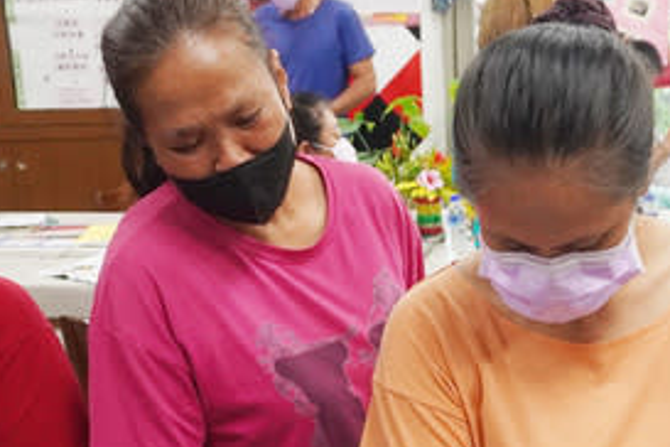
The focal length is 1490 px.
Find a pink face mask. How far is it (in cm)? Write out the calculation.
Position in the image: (560, 278)
Edges: (487, 283), (641, 271)
Size in pixels = sqrt((641 - 487)^2 + (283 - 271)^2) = 154 px
Real size ≈ 12.3 cm
Distance = focal length * real size / size in pixels = 1490 * 12.3 / 154 = 119.0 cm
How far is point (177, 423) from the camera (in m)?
1.364
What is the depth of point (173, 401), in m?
1.364
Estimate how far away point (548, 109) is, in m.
1.093
